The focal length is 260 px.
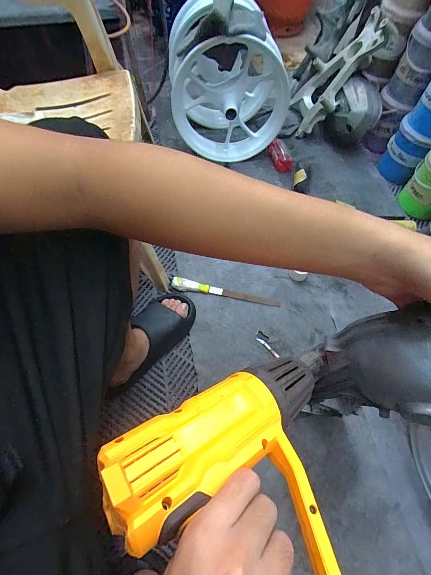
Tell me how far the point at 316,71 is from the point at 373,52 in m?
0.20

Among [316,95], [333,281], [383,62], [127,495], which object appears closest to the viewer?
[127,495]

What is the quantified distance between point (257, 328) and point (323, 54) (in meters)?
1.02

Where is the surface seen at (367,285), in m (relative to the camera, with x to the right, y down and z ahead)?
(0.128, -0.001, 0.217)

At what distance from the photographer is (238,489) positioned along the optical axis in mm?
172

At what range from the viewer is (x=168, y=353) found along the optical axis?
66.3cm

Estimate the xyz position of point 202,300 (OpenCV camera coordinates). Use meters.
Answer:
(-0.034, 0.037, 0.724)

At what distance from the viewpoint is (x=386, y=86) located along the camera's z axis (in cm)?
88.2

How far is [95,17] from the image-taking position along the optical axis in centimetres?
59.3

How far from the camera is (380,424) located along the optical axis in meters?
0.59

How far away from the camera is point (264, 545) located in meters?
0.15

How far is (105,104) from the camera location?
60.4 cm

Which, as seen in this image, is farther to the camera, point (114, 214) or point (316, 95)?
point (316, 95)

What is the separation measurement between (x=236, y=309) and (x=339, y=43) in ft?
3.53

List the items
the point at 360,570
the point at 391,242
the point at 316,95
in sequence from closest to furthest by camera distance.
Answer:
1. the point at 391,242
2. the point at 360,570
3. the point at 316,95

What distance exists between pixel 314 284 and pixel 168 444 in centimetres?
65.3

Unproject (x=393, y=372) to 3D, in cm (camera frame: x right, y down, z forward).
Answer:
(18.4, 8.8, 26.4)

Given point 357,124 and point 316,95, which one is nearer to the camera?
point 357,124

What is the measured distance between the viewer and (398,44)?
2.641ft

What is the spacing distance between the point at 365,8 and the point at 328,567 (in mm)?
1431

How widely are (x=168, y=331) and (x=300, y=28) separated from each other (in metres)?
1.63

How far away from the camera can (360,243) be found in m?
0.18

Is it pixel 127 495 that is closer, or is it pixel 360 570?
pixel 127 495
